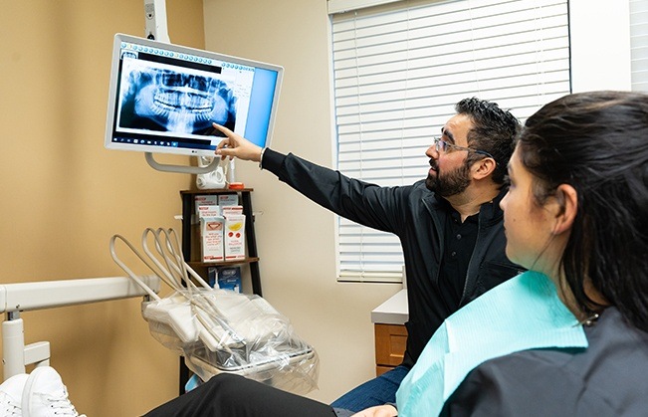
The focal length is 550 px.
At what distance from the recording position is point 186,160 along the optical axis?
9.19 feet

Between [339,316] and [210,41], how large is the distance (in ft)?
5.25

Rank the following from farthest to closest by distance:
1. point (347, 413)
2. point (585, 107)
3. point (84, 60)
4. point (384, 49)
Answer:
point (384, 49)
point (84, 60)
point (347, 413)
point (585, 107)

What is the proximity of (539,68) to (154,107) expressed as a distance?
1.56m

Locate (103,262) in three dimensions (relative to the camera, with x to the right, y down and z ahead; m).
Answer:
(-0.90, 0.22, 2.25)

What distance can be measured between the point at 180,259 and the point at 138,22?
112 centimetres

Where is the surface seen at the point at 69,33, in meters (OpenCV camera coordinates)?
(-0.98, -0.67, 2.12)

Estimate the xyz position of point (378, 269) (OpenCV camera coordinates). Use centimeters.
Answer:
(26, 29, 261)

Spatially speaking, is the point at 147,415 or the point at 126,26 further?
the point at 126,26

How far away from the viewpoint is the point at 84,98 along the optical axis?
218cm

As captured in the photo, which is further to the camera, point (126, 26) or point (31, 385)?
point (126, 26)

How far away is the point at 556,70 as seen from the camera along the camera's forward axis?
228 centimetres

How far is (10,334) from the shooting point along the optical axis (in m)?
1.55

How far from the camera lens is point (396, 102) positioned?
8.42 ft

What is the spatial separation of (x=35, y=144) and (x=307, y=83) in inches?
49.7

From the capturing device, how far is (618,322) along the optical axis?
736 millimetres

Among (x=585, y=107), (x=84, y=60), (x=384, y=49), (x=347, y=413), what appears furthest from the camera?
(x=384, y=49)

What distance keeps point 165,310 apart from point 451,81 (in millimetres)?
1548

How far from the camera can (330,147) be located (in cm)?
266

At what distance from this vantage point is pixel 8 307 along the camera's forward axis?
153cm

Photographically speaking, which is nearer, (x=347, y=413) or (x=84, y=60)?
(x=347, y=413)

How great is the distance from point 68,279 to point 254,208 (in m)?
1.00

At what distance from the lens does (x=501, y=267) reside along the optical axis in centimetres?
163
